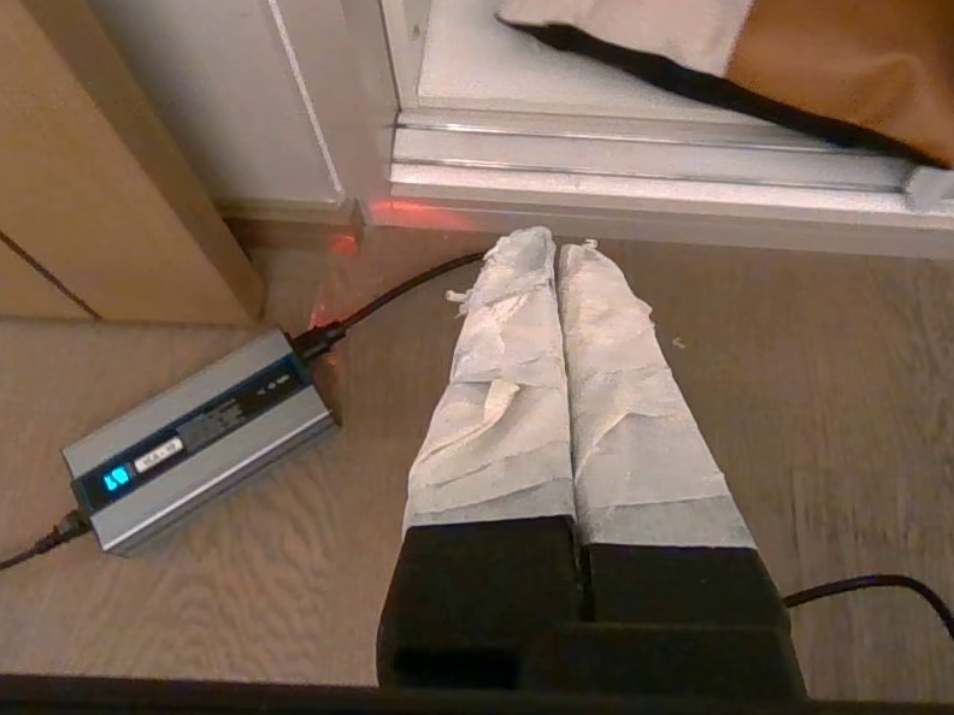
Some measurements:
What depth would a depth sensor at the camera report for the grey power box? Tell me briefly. The grey power box sits about 657 millimetres away.
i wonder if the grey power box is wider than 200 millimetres no
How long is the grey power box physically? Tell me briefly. Somewhere around 211 millimetres.
